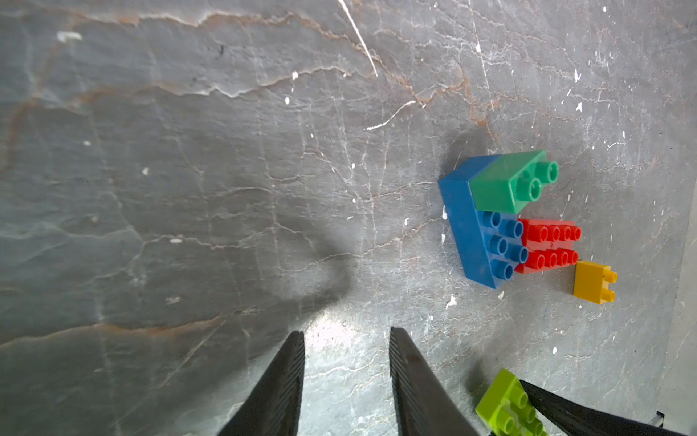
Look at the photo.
<question>hmm, the long brick near (471, 233)... left of my hand or right? Use a full sentence.</question>
<answer>To center on the long brick near (471, 233), the arm must translate right.</answer>
<question>Is the separation between the small brick near (507, 184) and the tool tip below 13 centimeters? Return a boolean.</question>
<answer>True</answer>
<question>wrist view, fingers at the long brick near (471, 233), up or down? Use a full sentence.</question>
<answer>To point right at the long brick near (471, 233), the image-frame shift for the gripper is up.</answer>
<question>In this picture, how far from the camera is the long brick near (471, 233)? Use a full sentence.</question>
<answer>The long brick near (471, 233) lies at roughly 13.3 centimeters from the camera.</answer>
